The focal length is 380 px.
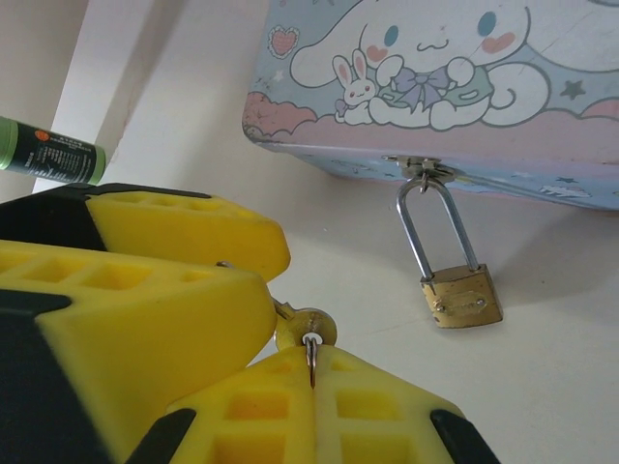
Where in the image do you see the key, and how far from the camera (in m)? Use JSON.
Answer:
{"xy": [306, 331], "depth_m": 0.091}

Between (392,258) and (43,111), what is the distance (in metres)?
0.602

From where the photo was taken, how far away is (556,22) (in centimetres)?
11.3

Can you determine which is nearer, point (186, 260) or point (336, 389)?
point (336, 389)

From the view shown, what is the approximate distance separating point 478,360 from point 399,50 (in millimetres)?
142

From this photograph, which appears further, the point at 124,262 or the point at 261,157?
the point at 261,157

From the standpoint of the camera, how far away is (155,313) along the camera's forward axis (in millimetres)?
65

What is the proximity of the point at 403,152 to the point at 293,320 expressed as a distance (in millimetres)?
77

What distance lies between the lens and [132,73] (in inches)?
16.41

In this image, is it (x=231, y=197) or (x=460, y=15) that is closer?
(x=460, y=15)

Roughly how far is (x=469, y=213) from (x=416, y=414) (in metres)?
0.149

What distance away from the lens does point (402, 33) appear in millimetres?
143

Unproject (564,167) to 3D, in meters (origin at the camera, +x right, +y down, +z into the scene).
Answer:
(0.075, -0.019, 0.110)

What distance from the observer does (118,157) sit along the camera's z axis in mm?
408

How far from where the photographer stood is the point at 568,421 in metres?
0.156

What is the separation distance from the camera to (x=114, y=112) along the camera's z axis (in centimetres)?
42.8

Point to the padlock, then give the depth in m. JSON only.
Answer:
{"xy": [461, 295], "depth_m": 0.170}

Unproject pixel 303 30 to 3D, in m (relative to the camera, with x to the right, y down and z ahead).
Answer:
(-0.002, -0.092, 0.172)

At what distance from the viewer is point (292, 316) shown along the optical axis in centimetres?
9.1
